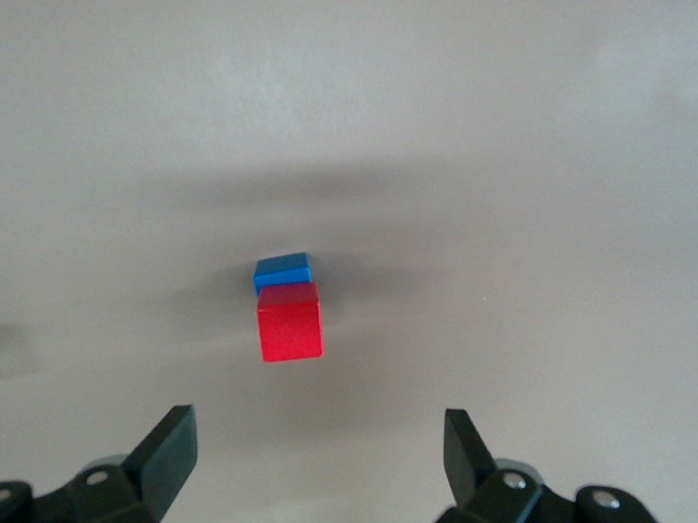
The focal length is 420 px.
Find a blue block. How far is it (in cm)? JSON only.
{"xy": [287, 269], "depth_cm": 37.5}
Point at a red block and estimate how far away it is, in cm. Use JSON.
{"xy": [289, 316], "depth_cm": 32.7}
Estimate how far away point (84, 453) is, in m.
0.446
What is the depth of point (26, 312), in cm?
39.5
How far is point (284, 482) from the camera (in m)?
0.492
